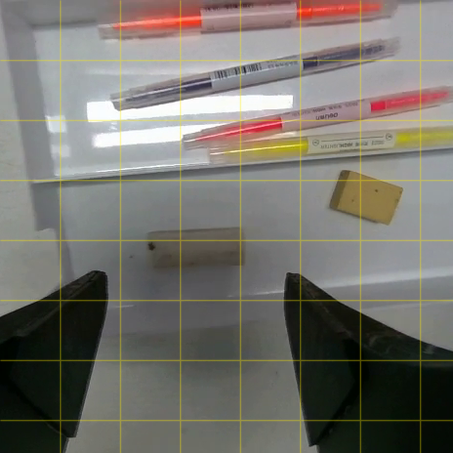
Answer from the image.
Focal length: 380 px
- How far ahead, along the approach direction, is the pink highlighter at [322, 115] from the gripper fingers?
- 9.9 cm or so.
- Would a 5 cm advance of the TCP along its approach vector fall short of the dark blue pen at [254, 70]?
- yes
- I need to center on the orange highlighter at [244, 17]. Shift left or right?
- I'd say right.
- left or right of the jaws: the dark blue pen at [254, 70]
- Right, as far as I can tell.
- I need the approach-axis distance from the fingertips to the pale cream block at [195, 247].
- 5.5 cm from the fingertips.
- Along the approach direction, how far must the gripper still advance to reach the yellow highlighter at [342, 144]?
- The yellow highlighter at [342, 144] is 8.9 cm ahead.
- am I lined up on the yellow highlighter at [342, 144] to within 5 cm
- no
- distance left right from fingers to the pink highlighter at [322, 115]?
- About 6.6 cm to the right, I think.
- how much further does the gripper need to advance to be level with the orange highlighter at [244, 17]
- Estimated 13.0 cm.
